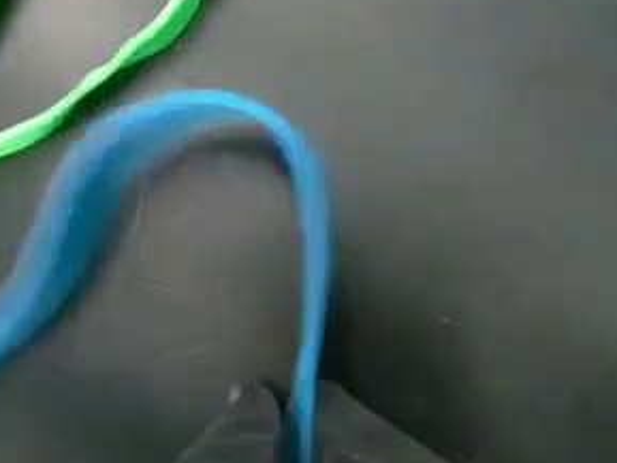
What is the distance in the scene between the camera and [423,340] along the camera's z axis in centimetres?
10.6

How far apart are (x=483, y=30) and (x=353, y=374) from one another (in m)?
0.056

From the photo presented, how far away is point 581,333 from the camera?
4.19 inches

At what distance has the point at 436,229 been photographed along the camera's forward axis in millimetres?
108

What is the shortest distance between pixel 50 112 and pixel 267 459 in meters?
0.064

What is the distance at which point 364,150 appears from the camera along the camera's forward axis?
109 mm

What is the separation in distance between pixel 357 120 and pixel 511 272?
0.107ft

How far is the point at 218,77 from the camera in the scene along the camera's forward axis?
4.33 inches

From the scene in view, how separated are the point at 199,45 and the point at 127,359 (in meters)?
0.051

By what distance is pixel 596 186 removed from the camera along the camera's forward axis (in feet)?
0.356

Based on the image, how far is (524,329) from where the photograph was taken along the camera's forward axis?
10.6 cm

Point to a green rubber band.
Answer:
(82,50)

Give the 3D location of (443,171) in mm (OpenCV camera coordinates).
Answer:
(20, -9, 109)

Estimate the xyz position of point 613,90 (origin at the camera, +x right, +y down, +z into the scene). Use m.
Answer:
(0.045, -0.020, 0.110)

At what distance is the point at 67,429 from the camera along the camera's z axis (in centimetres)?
10.5
